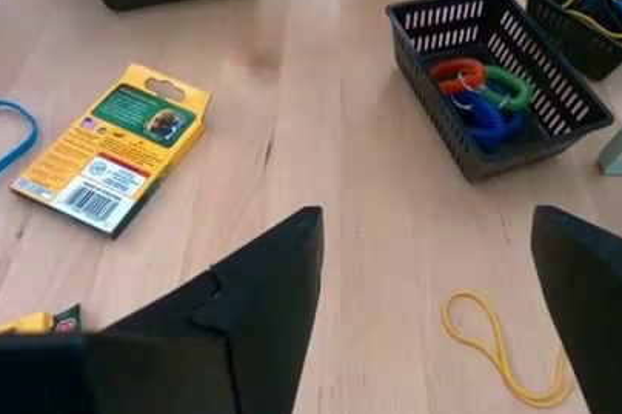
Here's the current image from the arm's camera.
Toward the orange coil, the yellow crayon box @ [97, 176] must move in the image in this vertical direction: up.
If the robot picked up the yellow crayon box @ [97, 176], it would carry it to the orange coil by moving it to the right in the frame.
